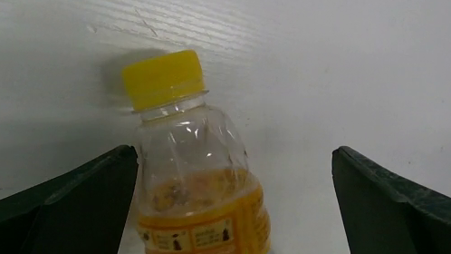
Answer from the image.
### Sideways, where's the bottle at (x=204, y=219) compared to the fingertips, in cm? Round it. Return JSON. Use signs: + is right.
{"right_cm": -1}

